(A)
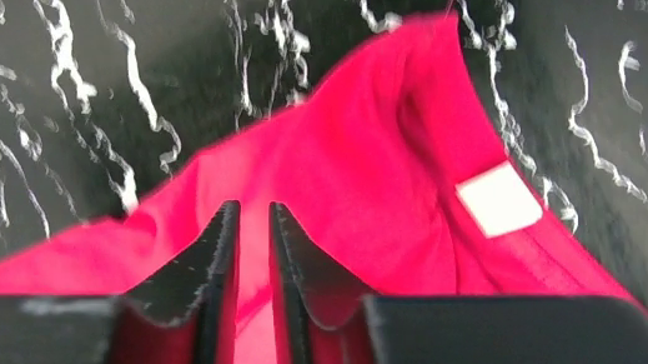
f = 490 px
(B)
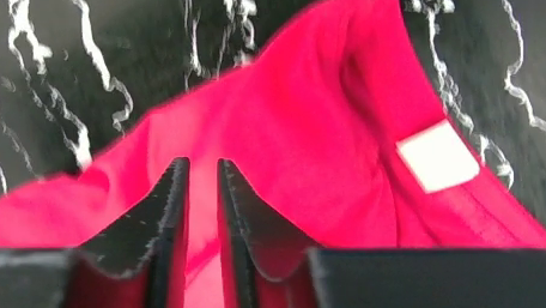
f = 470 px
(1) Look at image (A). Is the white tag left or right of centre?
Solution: right
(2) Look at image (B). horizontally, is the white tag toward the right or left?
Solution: right
